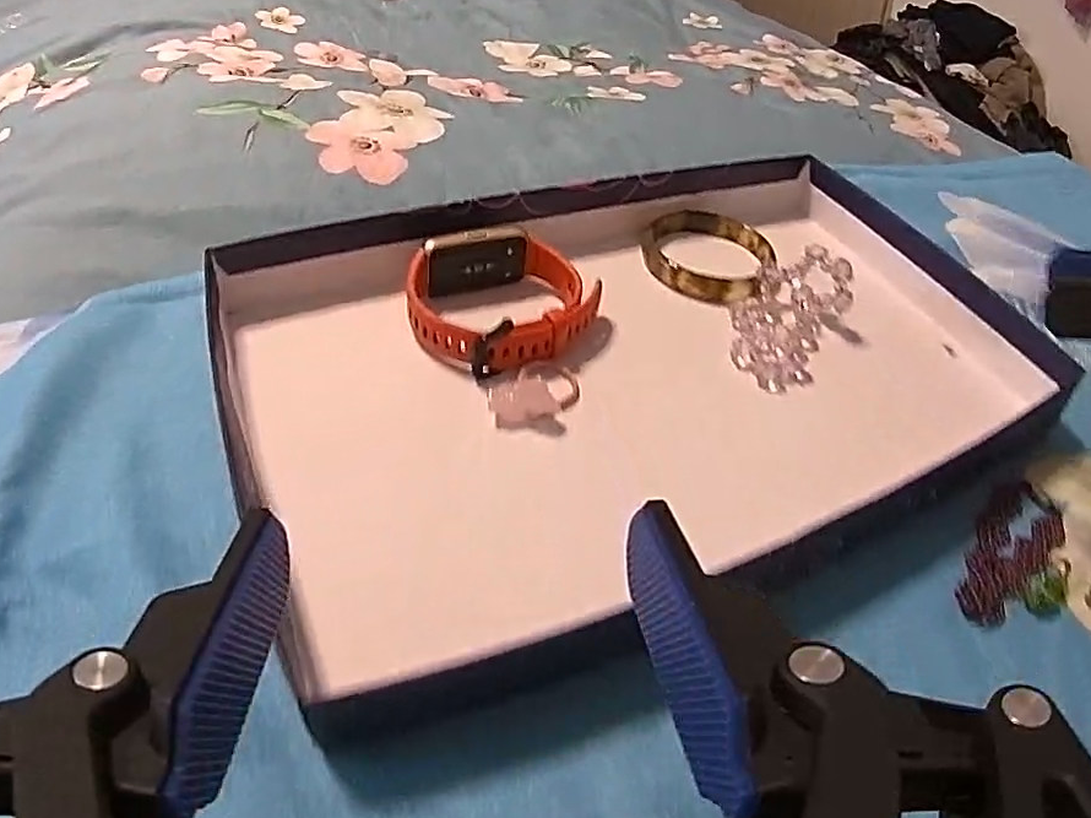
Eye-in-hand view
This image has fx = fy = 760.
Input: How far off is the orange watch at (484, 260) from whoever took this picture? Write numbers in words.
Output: Thirty centimetres.
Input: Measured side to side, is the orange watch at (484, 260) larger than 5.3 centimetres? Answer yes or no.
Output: Yes.
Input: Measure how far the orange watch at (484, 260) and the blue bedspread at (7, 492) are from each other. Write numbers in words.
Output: Nineteen centimetres.
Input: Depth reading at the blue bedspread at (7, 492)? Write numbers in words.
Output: Twenty-one centimetres.
